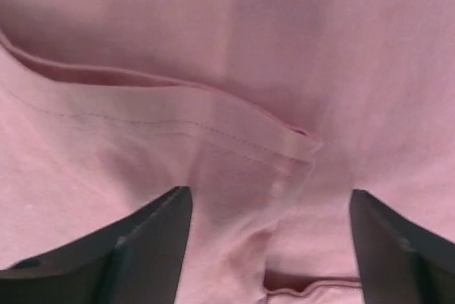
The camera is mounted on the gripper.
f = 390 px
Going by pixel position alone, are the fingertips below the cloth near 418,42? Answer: Yes.
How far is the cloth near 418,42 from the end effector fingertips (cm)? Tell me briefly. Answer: From the end effector fingertips to the cloth near 418,42 it is 8 cm.
